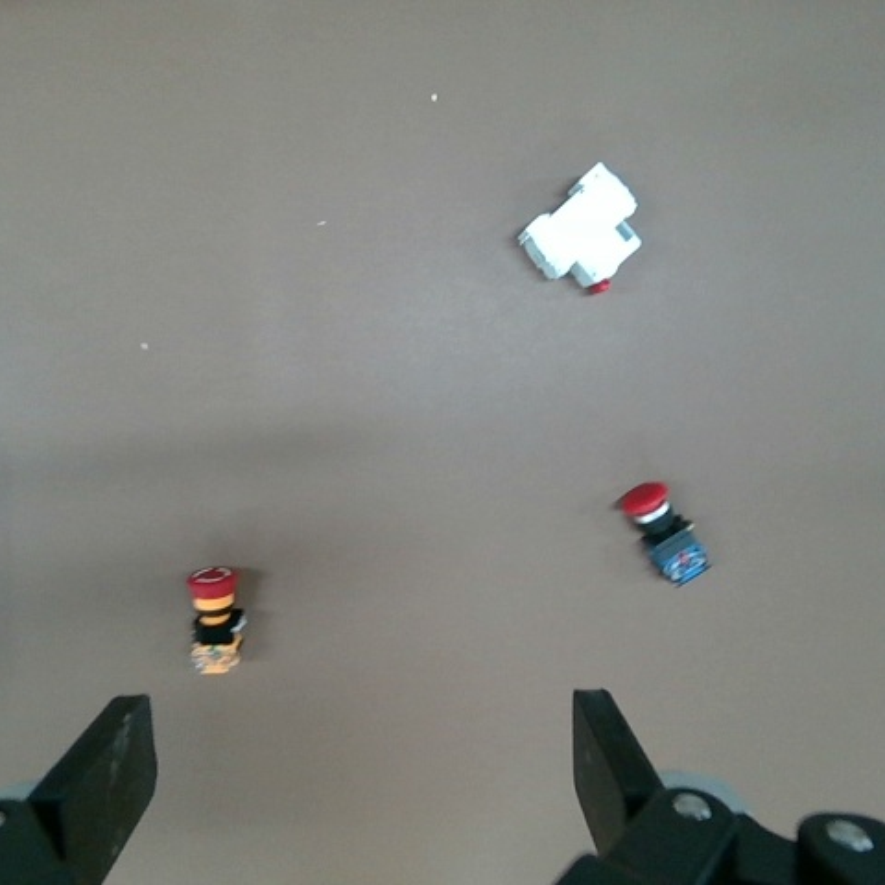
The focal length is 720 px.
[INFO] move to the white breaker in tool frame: right: 14.0 cm; up: 17.6 cm; forward: 37.7 cm
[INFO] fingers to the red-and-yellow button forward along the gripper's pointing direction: 37.5 cm
